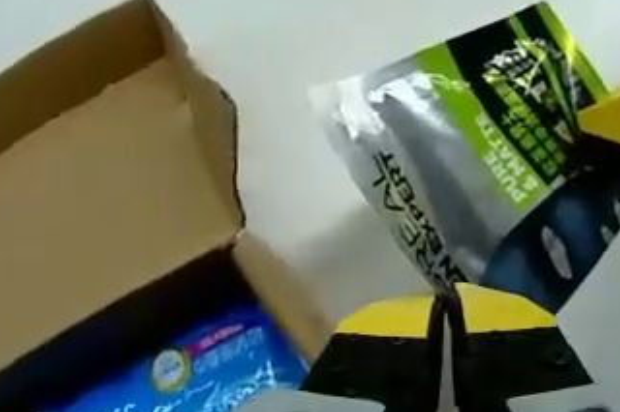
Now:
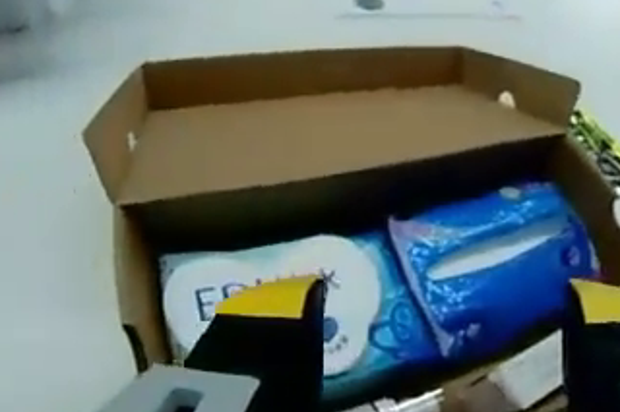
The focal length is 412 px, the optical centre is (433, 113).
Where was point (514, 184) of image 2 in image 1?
[182, 341]
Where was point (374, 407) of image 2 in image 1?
out of view
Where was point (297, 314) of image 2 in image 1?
on the gripper
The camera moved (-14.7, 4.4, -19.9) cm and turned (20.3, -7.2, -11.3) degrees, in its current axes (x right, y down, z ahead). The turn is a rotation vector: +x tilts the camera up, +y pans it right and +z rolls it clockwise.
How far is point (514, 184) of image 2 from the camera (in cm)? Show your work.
In image 1: (182, 341)
Lens distortion: too large to triangulate
Estimated depth ~ 28.4 cm
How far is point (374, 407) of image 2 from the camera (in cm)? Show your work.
In image 1: out of view, so can't triangulate
Estimated depth ~ 17.7 cm
